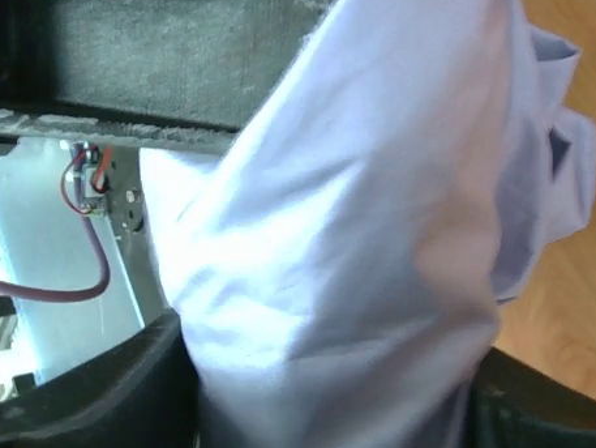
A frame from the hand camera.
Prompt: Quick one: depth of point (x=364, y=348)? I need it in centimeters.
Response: 8.0 cm

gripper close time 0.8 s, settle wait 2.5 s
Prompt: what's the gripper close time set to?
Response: 0.8 s

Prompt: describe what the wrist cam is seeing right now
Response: A bunched-up pale fabric fills most of the view, with dark gripper fingers blurred at the bottom corners. A dark, worn-edged object is at the top left, and some wiring and hardware show on the left. A wood-toned brown surface is visible on the right.

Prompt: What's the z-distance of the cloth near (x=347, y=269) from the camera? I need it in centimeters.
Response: 7.5 cm

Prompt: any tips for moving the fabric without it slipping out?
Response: Grip firmly and move slowly.

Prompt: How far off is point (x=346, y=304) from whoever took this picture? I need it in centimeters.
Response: 7.7 cm

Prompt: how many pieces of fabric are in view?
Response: One

